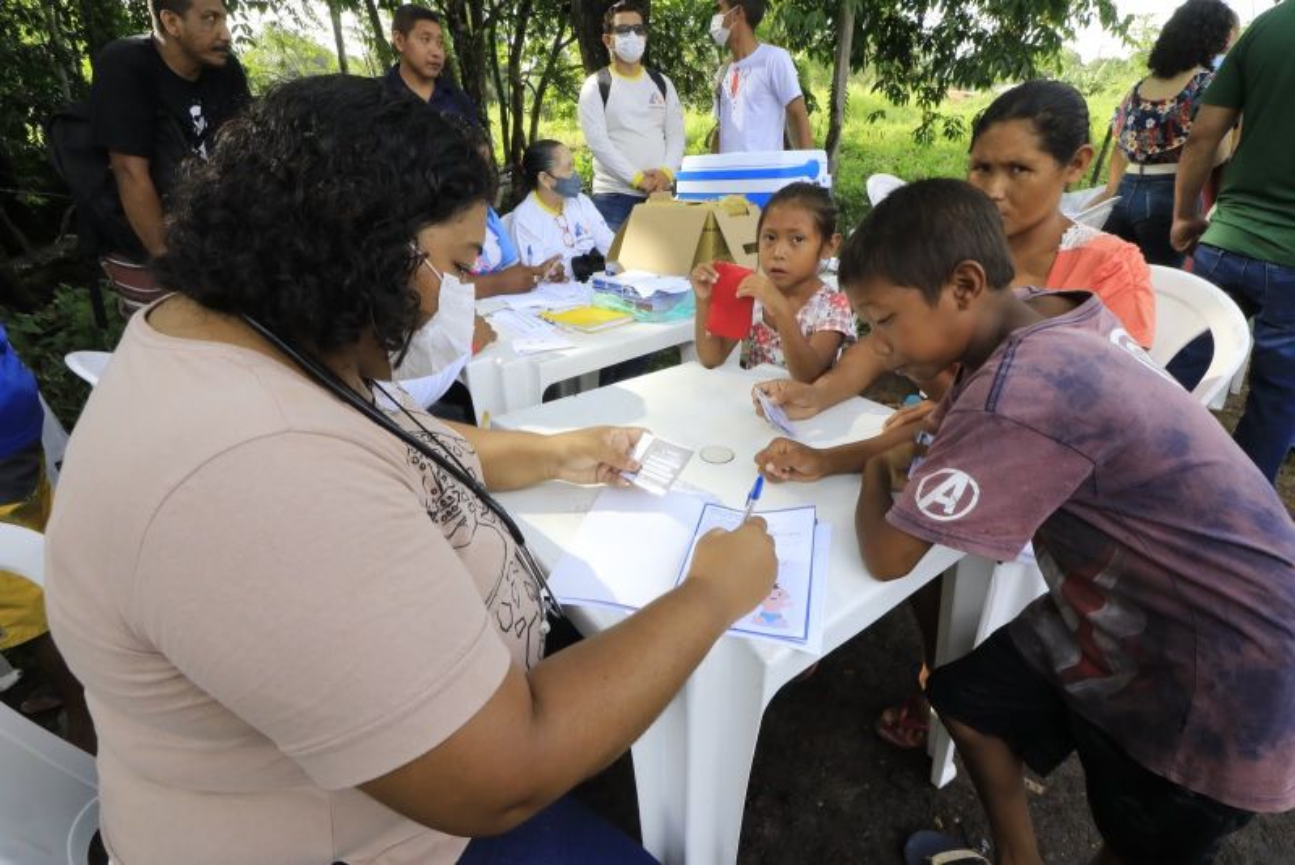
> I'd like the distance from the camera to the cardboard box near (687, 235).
~2.225 metres
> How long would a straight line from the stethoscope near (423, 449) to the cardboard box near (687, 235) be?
~1.522 metres
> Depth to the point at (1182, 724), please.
~0.970 metres
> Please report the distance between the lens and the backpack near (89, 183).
~2.022 metres
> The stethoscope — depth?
~0.854 metres
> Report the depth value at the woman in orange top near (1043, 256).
~1.562 metres
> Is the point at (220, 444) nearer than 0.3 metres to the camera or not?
nope
